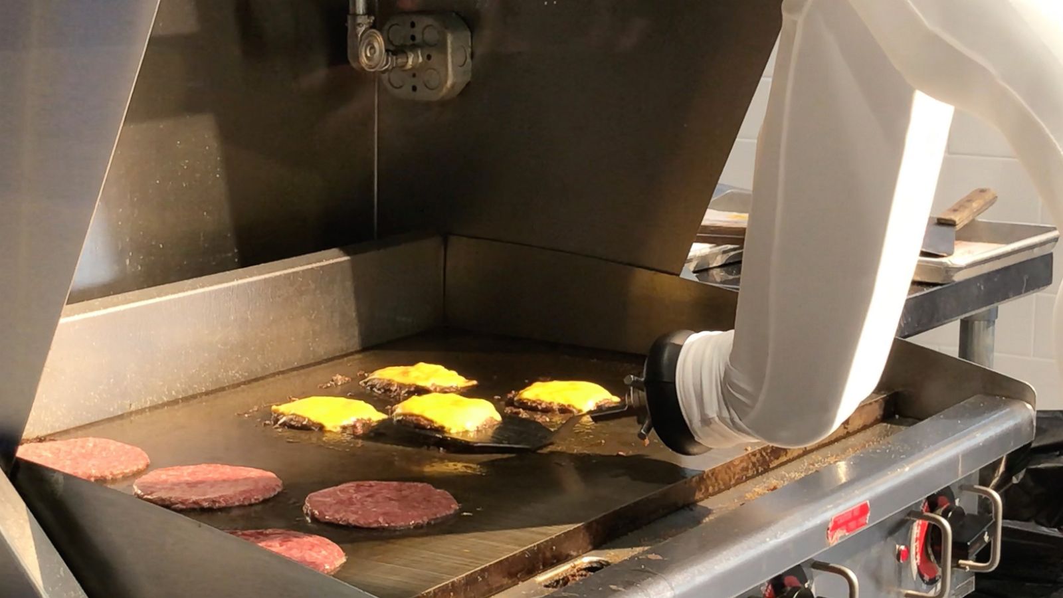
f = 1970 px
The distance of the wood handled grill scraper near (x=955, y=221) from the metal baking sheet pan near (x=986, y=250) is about 0.11 metres.
